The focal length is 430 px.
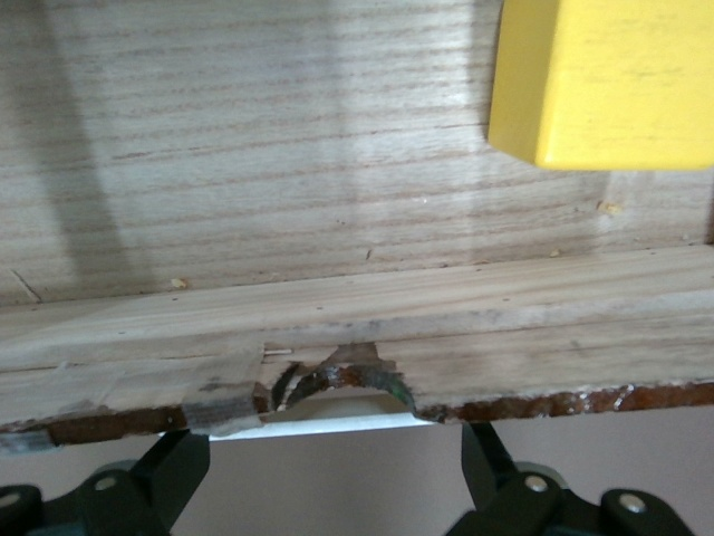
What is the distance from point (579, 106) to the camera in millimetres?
108

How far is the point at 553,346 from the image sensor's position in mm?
134

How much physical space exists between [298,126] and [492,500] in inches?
5.15

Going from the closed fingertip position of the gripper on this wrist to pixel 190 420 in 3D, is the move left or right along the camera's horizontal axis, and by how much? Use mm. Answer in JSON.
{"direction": "left", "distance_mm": 39}

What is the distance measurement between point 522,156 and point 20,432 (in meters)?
0.166

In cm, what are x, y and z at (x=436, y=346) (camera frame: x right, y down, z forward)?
(2.5, 2.4, 14.0)

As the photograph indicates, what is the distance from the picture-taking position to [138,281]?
0.582ft

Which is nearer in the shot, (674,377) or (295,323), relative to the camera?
(674,377)

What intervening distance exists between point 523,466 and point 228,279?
126 mm

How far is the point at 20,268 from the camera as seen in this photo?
0.175 meters

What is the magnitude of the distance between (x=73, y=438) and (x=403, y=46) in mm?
162

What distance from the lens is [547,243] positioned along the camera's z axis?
0.564ft

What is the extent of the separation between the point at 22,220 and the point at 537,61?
0.190 meters

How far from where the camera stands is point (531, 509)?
0.096m

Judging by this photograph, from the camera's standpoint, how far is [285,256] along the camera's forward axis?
6.82 inches

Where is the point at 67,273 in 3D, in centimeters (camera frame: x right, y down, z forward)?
(-12.0, 0.0, 17.6)

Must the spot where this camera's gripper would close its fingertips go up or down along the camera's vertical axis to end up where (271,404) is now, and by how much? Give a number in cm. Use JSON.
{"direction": "up", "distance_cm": 2.4}

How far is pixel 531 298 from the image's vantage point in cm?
14.7

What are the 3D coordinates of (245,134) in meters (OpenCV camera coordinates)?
(-0.042, -0.050, 0.157)

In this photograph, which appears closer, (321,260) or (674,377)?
(674,377)

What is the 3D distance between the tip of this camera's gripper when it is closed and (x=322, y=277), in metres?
0.062

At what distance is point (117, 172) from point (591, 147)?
0.160 meters

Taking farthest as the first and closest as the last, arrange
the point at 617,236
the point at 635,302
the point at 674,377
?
the point at 617,236, the point at 635,302, the point at 674,377

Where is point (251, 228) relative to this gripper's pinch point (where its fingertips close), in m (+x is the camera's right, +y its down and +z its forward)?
(-0.032, -0.080, 0.005)

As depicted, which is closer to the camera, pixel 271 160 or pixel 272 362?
pixel 272 362

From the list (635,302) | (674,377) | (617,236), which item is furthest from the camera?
(617,236)

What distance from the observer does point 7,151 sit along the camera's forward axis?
15.9 centimetres
